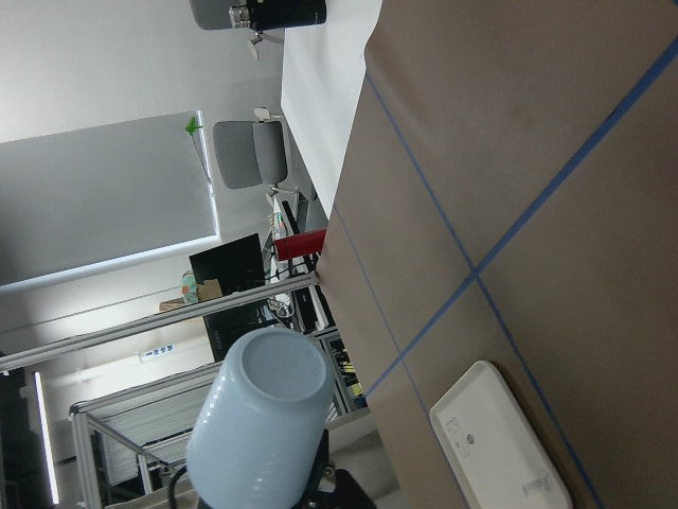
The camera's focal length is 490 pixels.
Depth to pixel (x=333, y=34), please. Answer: 1186 mm
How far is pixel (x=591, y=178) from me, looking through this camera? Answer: 450 mm
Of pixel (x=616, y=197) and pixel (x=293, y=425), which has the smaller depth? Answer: Pixel (x=293, y=425)
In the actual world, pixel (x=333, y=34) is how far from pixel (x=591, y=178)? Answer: 903 mm
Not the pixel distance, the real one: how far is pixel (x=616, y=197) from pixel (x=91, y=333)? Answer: 1310 mm
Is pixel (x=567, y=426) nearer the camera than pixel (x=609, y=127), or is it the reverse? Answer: Pixel (x=609, y=127)
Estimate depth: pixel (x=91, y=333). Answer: 1327 mm
